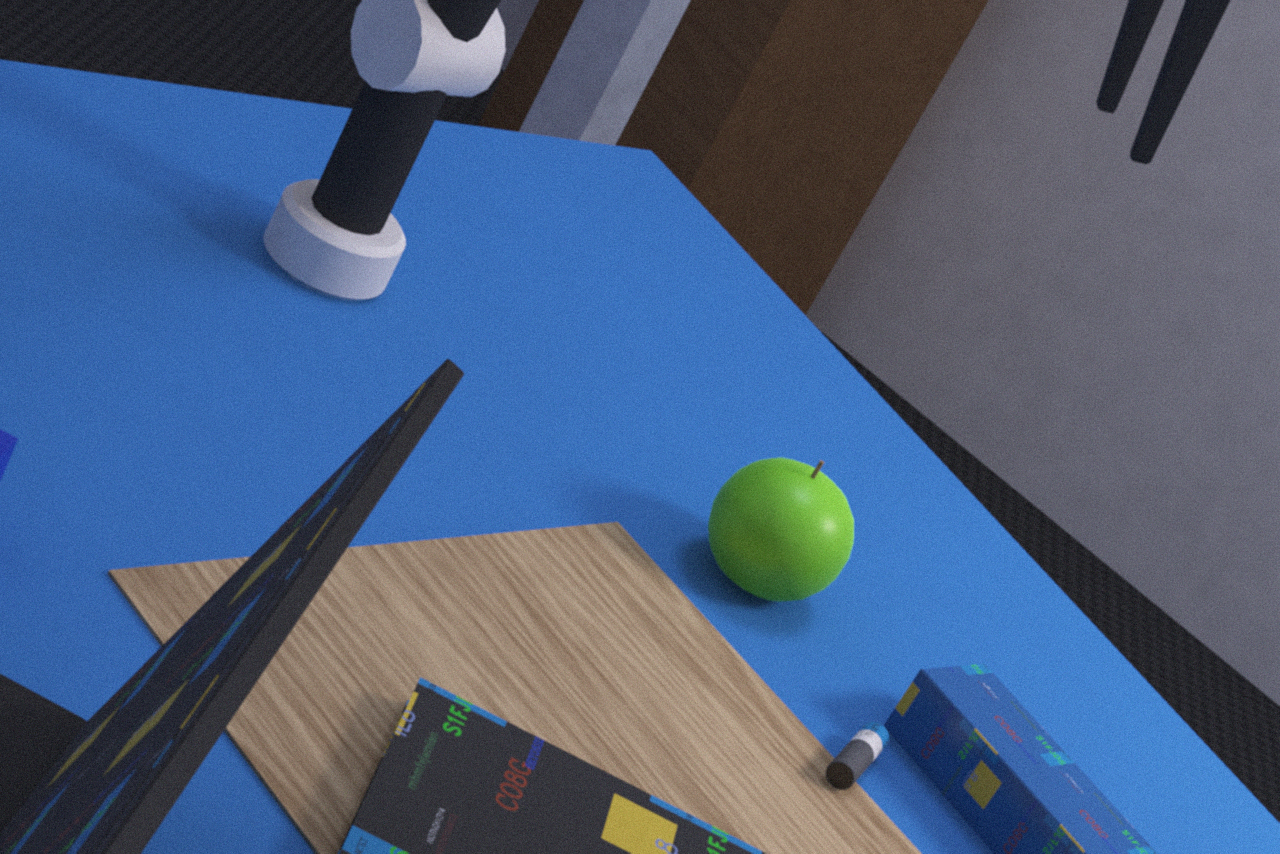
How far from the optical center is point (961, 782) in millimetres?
1194

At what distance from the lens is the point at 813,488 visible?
4.102 ft

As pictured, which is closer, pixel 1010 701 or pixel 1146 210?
pixel 1010 701

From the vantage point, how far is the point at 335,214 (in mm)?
1320

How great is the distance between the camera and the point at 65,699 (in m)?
0.97

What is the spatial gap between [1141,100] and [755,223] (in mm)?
585

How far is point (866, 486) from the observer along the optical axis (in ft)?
4.72

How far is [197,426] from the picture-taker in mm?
1169

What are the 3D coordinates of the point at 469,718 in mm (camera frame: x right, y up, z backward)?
(-71, -122, -1049)

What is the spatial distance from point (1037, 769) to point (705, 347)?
40.2cm

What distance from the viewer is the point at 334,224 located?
132.2cm

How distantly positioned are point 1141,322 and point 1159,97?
9.040ft

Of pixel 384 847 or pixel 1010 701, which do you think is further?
pixel 1010 701

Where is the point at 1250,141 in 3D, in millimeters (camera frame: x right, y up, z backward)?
(863, 403, -3548)

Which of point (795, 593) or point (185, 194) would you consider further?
point (185, 194)

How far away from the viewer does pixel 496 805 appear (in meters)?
1.01

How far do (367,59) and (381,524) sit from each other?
0.846 ft
